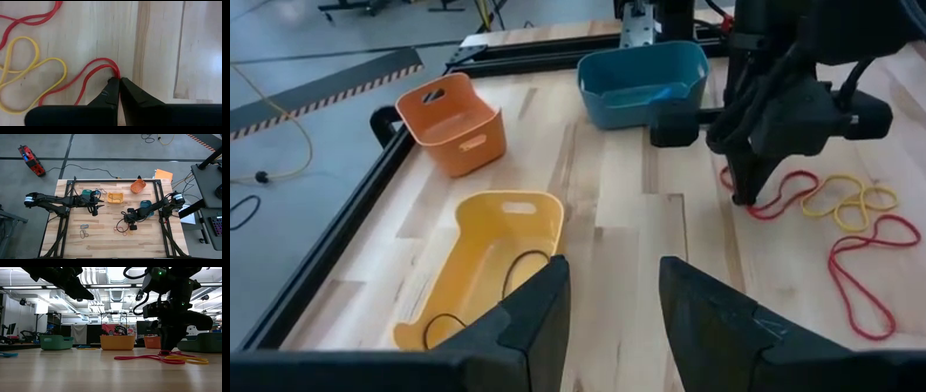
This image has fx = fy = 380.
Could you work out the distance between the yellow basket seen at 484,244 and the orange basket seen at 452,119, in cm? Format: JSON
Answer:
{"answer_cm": 25.5}
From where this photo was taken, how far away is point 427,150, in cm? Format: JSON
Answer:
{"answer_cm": 43.0}
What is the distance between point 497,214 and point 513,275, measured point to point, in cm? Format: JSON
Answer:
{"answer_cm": 5.9}
